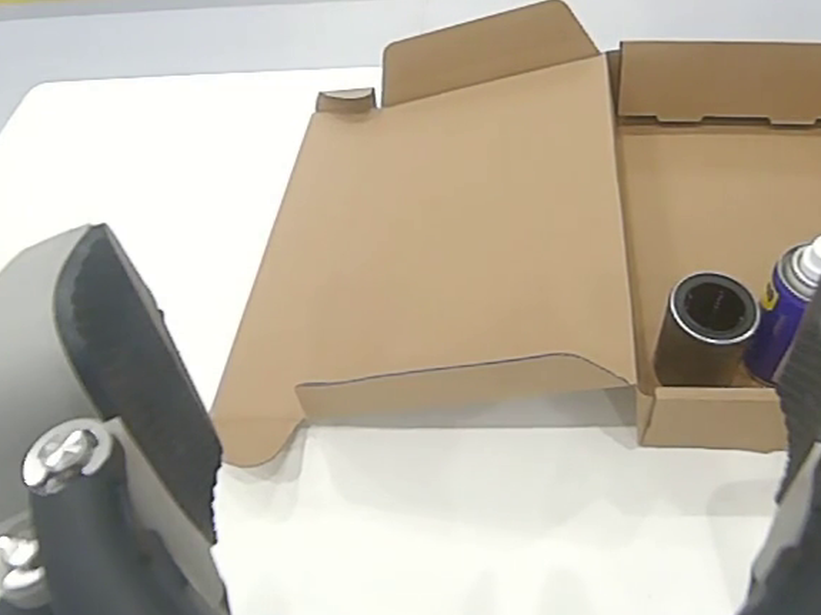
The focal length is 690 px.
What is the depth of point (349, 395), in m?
0.39
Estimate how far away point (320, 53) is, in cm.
212.6
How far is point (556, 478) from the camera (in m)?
0.40
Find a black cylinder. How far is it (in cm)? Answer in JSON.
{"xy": [711, 313], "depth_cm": 40.6}
